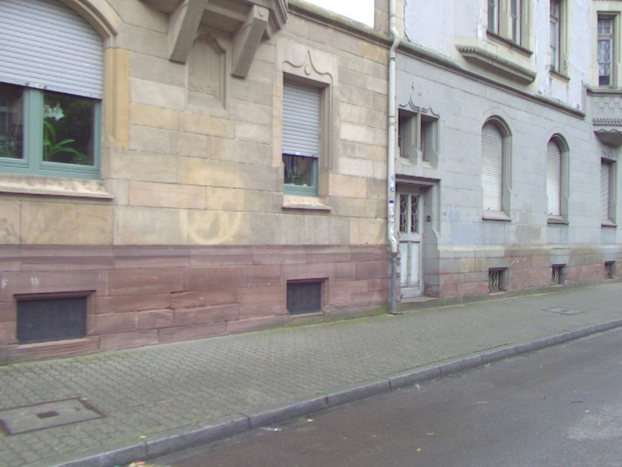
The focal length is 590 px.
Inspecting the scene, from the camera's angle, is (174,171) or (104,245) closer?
(104,245)

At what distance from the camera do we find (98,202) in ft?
21.4

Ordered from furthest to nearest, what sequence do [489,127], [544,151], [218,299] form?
[544,151] > [489,127] > [218,299]

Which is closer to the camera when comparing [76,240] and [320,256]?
[76,240]

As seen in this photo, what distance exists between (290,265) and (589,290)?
1032cm

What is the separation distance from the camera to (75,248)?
6.35 meters

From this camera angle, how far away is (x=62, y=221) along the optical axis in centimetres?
623

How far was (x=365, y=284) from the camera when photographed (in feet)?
33.1

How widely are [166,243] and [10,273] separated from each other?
1.97 metres

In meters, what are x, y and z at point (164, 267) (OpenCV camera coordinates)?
(-1.82, 0.40, 7.16)

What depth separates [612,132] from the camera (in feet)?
59.9

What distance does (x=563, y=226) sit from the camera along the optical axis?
53.3ft

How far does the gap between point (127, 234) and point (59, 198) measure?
945 mm

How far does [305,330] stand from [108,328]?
2945mm

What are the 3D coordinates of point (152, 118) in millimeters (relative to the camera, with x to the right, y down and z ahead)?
(-1940, -1360, 7062)

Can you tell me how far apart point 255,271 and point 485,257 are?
21.4ft

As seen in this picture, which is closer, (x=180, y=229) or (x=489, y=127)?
(x=180, y=229)

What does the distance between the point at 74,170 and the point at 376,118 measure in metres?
5.53

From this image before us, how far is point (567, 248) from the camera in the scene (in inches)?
642

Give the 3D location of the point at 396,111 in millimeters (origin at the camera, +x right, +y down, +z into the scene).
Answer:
(1485, -2084, 10758)

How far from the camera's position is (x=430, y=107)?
11610 mm

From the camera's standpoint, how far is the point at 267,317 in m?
8.45

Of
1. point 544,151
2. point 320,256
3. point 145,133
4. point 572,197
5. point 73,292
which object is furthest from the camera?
point 572,197
